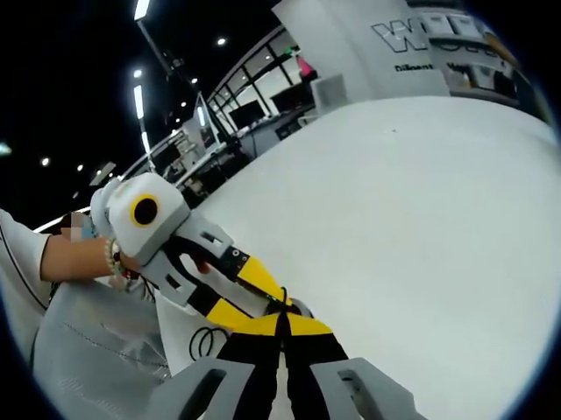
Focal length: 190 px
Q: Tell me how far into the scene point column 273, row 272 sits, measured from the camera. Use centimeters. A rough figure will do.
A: 20 centimeters.
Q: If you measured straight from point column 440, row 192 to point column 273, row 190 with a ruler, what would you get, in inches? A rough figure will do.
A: 11 inches.
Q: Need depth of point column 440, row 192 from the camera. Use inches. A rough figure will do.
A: 6 inches.
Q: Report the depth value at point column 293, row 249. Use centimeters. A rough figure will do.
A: 21 centimeters.
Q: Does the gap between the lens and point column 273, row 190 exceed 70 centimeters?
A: No.
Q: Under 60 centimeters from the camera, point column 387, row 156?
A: Yes.
